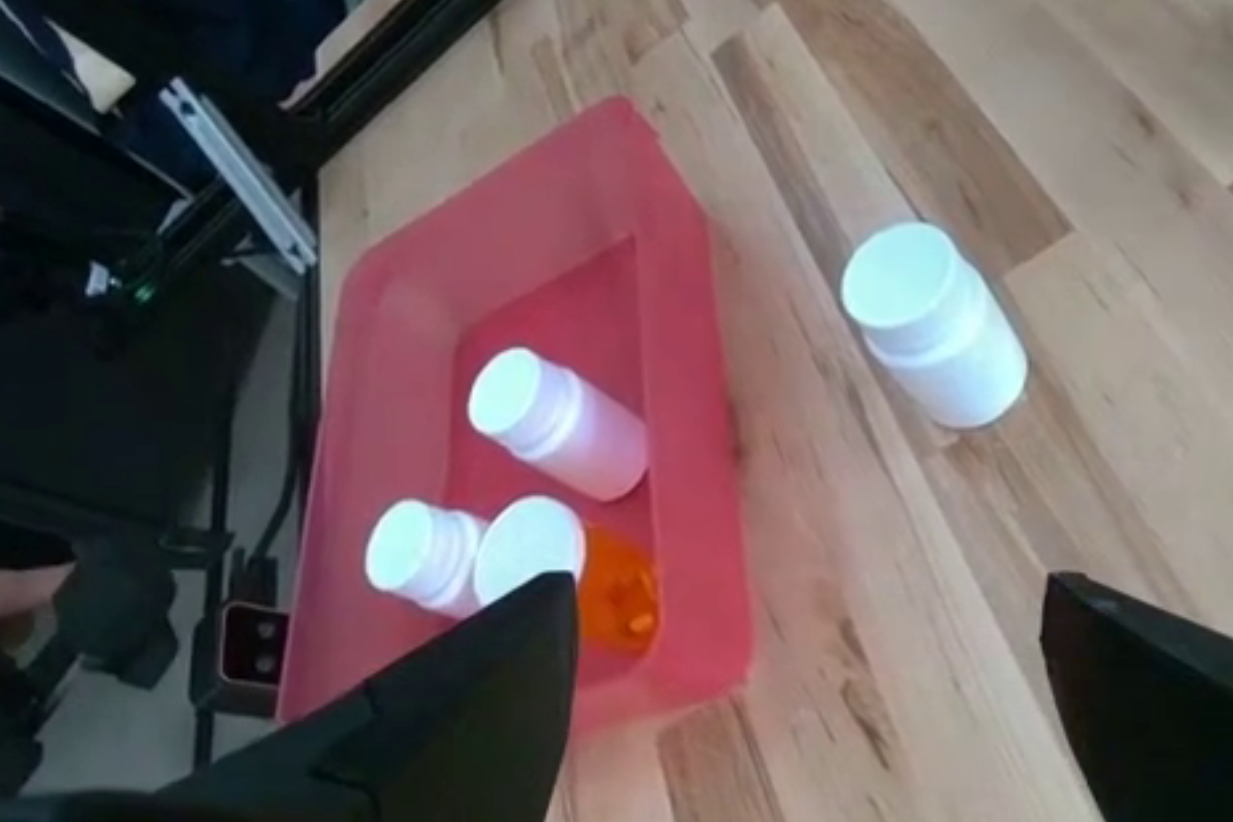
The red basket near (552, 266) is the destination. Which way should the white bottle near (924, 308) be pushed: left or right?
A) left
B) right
A) left

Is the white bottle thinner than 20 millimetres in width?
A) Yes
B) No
B) No

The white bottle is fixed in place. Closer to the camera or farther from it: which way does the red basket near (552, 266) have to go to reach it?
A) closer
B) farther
A) closer

